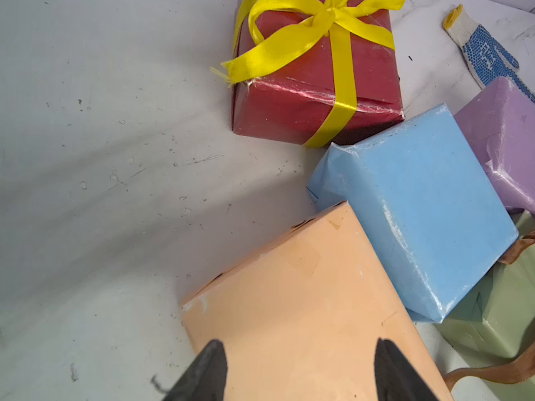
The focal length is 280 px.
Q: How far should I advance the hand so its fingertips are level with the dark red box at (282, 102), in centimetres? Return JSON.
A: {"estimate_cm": 14.9}
